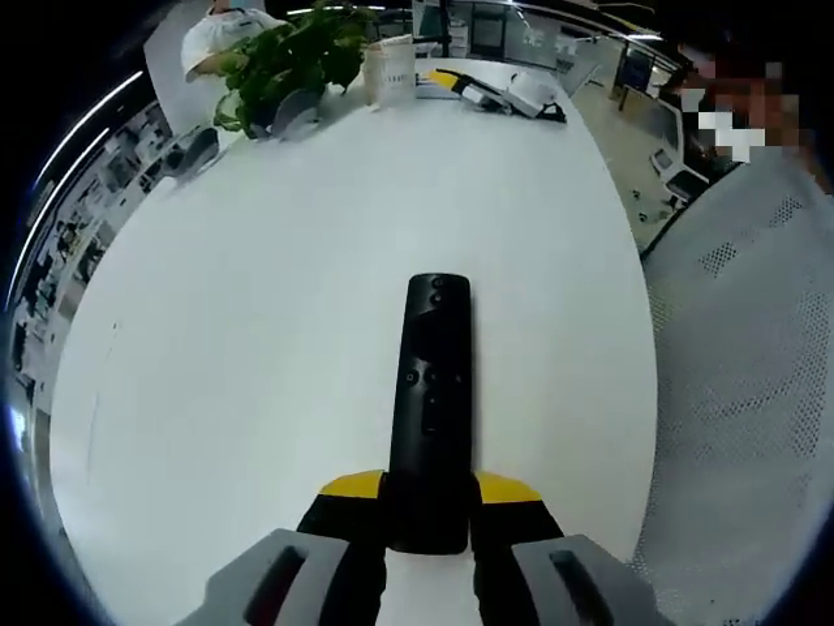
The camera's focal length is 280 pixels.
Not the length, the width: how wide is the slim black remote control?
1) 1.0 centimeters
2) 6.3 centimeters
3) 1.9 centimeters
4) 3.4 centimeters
4)
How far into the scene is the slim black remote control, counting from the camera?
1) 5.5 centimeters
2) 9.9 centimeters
2)
